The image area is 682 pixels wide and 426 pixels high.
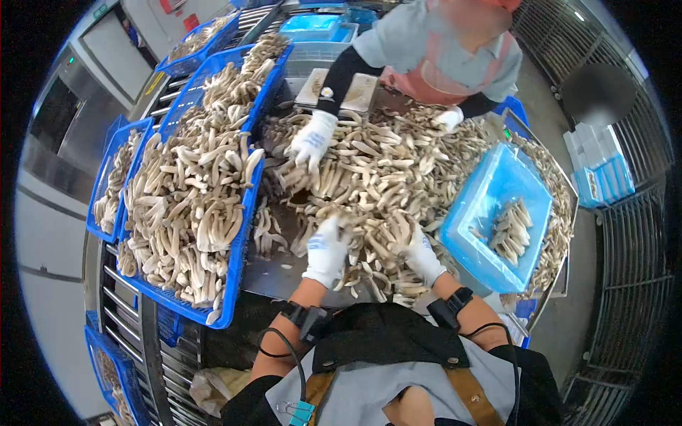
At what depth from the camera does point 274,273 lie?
0.626m

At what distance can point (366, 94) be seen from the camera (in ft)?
2.145

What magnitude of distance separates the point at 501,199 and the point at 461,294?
0.483 meters

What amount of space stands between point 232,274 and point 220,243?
7.7 centimetres

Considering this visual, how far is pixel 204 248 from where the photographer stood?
1.413ft

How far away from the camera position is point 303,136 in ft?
1.681

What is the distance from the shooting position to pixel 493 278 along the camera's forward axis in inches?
20.98

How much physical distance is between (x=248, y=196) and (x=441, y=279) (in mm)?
473

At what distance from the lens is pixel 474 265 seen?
0.553 meters

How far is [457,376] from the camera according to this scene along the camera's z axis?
18.6 cm

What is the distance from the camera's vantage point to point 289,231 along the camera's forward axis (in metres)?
0.679

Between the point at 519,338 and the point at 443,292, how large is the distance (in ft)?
3.096

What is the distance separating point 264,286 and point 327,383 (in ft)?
1.579

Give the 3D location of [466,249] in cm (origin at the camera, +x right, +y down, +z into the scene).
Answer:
(32.8, 8.2, 53.5)

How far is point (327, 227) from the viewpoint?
17.18 inches

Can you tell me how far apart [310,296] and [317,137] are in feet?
1.213

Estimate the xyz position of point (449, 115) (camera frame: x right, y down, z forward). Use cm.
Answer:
(31.1, -32.2, 56.5)

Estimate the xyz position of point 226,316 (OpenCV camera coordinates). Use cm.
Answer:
(-28.7, 22.7, 41.9)
